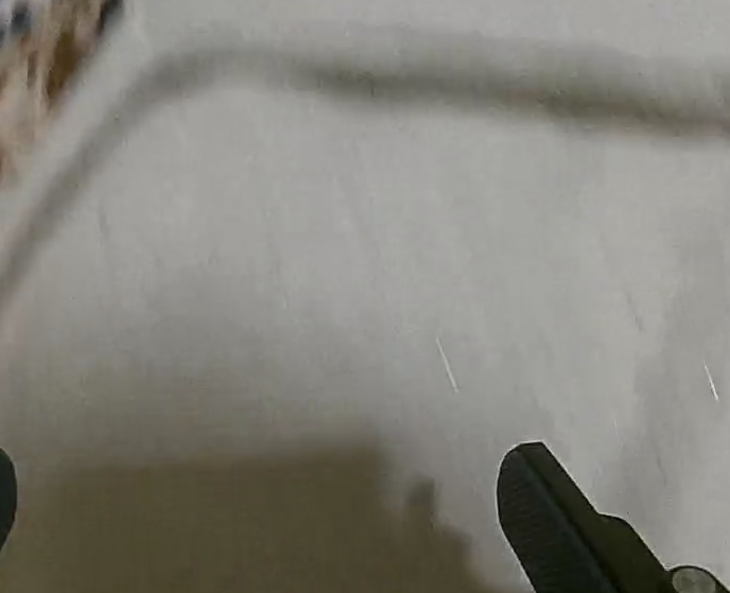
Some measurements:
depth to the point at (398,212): 7.5in
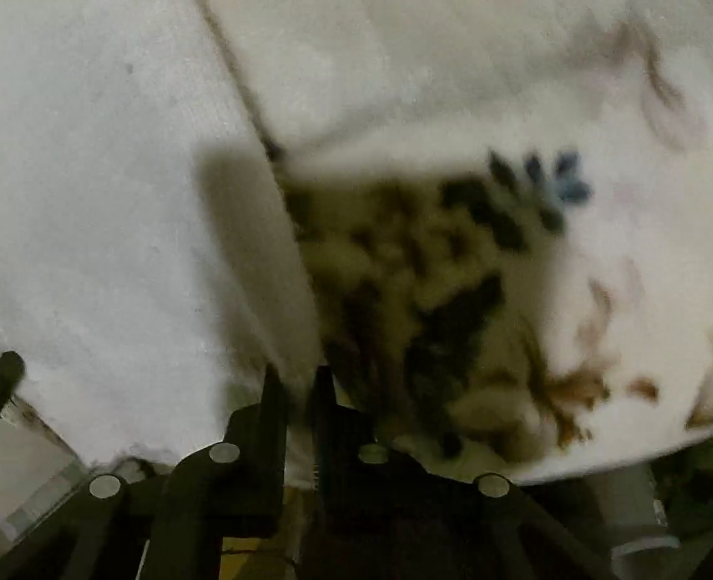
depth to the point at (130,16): 3.0in
